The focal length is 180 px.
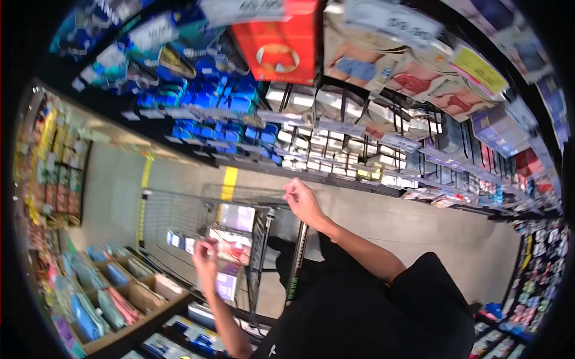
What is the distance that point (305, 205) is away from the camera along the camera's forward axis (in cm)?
41.1

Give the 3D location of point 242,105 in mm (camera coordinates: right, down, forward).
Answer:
(-139, -208, 453)

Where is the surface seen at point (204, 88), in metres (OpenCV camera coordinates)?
(-0.286, -0.299, 0.479)

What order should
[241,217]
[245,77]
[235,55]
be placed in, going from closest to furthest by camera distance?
[235,55] < [245,77] < [241,217]

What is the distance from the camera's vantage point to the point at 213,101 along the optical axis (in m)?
0.463

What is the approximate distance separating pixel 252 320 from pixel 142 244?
0.726 m

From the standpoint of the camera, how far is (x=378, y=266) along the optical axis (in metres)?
0.352

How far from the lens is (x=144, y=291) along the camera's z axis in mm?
915

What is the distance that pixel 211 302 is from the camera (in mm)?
357

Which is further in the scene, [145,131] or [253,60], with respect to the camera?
[145,131]

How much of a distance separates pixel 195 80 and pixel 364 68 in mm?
523

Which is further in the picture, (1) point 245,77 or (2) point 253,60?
(1) point 245,77

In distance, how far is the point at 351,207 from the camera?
134.2 cm

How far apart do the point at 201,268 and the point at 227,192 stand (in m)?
1.114

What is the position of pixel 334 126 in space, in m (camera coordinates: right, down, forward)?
(0.091, -0.127, 0.395)

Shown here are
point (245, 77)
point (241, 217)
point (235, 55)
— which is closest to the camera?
point (235, 55)

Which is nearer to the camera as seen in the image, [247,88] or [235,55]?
[235,55]

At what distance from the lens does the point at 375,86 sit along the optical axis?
325 millimetres

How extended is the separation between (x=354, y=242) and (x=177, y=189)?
5.317 feet

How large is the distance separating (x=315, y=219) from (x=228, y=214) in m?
0.553

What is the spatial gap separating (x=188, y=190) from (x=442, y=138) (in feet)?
5.597

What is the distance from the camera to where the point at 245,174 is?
1.413 meters

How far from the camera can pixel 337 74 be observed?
1.136 feet
